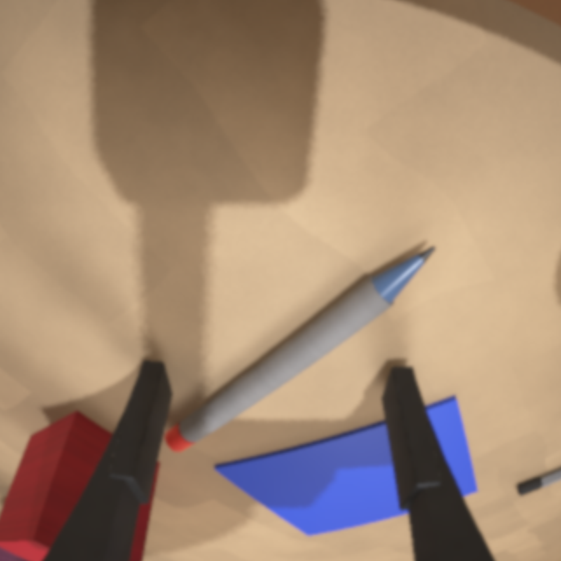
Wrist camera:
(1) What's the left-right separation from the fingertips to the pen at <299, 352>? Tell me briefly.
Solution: Estimate: 0.005 metres right.
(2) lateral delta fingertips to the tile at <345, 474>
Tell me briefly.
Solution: About 0.028 metres right, I think.
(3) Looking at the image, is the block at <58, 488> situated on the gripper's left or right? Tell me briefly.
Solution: Left, as far as I can tell.
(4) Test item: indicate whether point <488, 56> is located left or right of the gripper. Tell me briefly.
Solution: Point <488, 56>? right.
